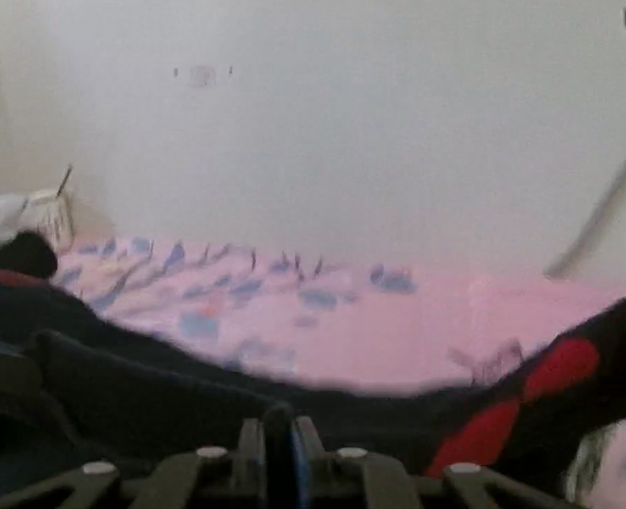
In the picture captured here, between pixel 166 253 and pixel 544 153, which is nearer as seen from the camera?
pixel 544 153

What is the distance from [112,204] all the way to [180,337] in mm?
340

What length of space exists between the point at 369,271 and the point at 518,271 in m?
0.148

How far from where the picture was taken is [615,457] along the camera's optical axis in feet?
0.803

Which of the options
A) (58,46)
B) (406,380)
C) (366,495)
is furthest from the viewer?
(58,46)

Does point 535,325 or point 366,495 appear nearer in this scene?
point 366,495

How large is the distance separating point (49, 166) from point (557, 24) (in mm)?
712

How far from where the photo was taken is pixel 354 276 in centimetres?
51.7

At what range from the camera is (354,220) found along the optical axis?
518 mm

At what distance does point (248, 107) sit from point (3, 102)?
509mm

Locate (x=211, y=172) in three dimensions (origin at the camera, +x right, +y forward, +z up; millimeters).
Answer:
(-114, 582, 95)

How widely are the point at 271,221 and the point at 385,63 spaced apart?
21.8cm

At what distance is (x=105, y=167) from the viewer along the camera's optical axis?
66.8 cm

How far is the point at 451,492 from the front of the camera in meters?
0.077

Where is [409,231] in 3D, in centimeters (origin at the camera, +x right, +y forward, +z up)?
(9.2, 49.2, 2.3)

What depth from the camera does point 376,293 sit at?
483mm

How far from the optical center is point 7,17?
0.664 meters

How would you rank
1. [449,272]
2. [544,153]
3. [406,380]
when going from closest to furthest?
1. [406,380]
2. [544,153]
3. [449,272]

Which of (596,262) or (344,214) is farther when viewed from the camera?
(344,214)

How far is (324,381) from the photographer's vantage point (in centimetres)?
35.1

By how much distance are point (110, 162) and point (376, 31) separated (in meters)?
0.406

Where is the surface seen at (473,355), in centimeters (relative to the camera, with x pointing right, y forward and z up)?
(12.0, 36.7, -7.3)

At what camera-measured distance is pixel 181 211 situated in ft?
2.060
